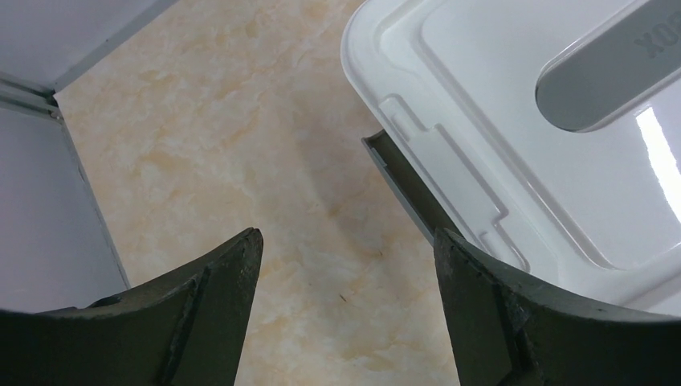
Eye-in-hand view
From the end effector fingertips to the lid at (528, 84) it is 11.1 centimetres.
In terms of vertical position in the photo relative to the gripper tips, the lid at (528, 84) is further up.
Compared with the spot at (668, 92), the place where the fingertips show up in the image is lower.
